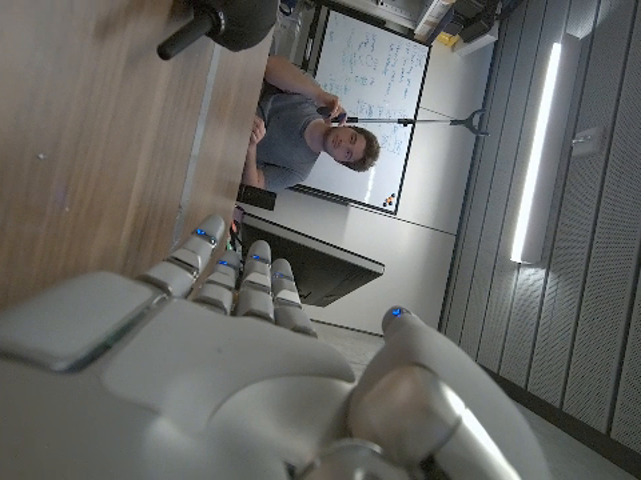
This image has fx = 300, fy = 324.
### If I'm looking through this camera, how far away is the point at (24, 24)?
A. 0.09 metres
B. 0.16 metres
A

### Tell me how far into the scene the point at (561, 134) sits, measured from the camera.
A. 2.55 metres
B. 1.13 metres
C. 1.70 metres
C

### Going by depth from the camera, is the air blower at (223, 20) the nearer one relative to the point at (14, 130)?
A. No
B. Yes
A

